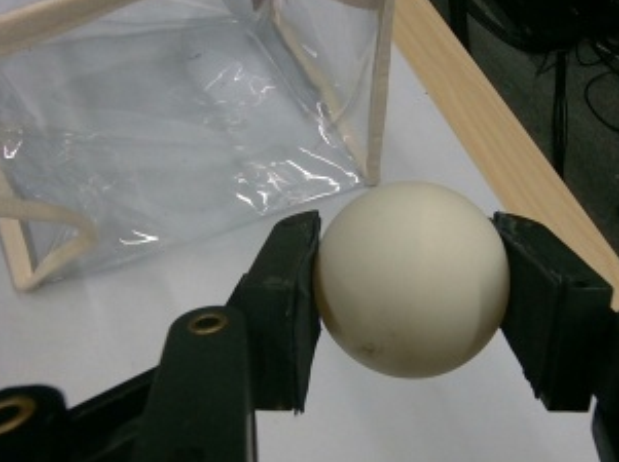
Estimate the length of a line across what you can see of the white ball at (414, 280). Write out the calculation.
True size ≈ 3.7 cm
Endpoints: (315, 280), (508, 280)
Size in pixels = 508 - 315 = 193 px
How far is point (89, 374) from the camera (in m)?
0.254
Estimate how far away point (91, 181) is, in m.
0.306
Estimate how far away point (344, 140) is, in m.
0.372
